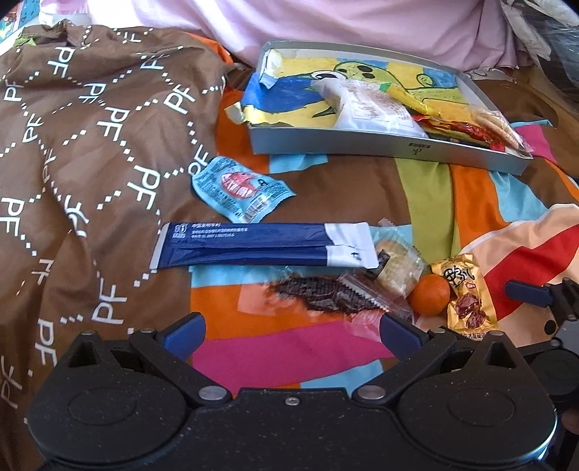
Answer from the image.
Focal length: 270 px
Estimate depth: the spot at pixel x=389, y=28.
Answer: approximately 33.1 cm
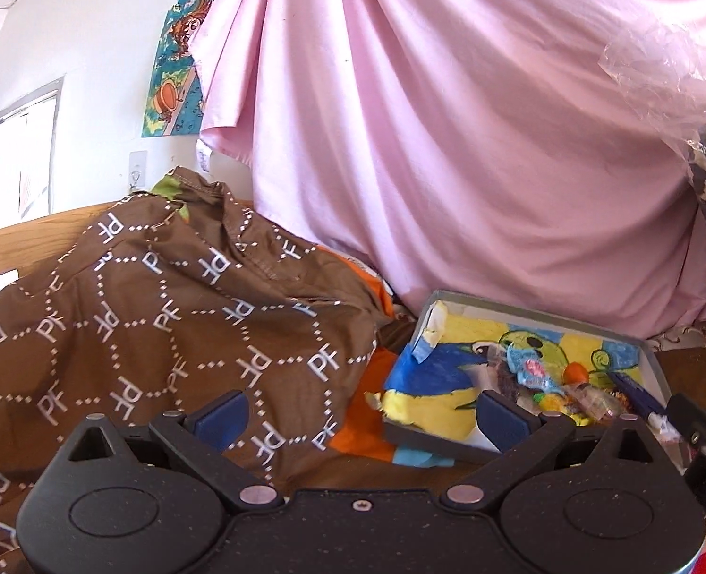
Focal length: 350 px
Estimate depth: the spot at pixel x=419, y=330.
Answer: approximately 43.5 cm
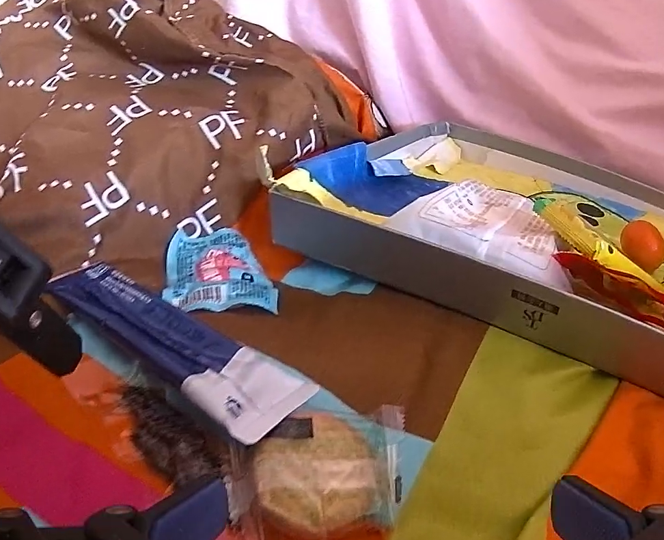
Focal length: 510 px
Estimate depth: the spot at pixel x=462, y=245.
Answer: approximately 24.6 cm
